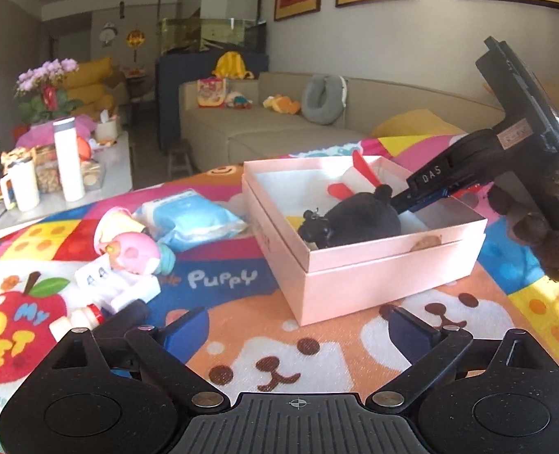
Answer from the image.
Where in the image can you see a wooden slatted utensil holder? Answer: This photo doesn't show any wooden slatted utensil holder.
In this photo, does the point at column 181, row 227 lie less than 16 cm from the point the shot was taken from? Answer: No.
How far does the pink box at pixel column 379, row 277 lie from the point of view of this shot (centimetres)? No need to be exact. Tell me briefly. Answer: I'd say 22 cm.
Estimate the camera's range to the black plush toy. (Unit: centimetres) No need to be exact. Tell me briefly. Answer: The depth is 25 cm.
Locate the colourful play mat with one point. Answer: column 276, row 359
